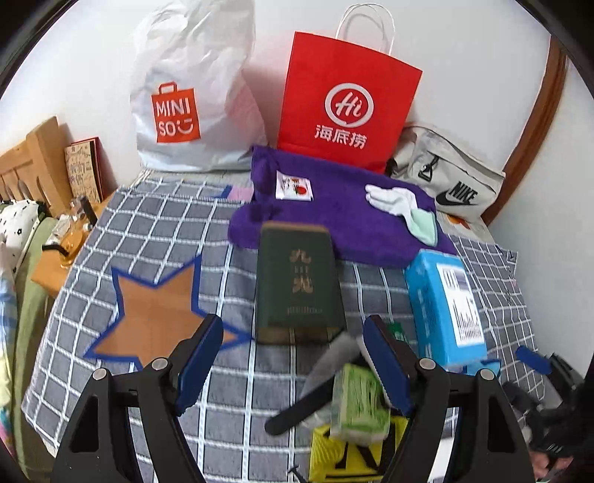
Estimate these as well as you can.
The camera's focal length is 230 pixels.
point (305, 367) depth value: 22 centimetres
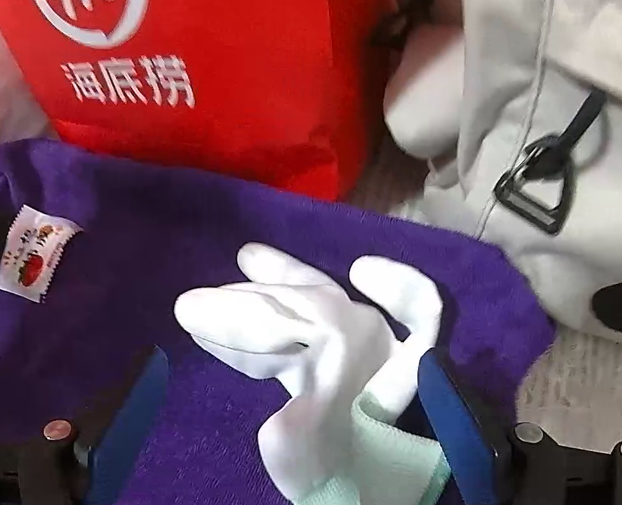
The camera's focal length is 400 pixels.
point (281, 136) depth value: 17 centimetres
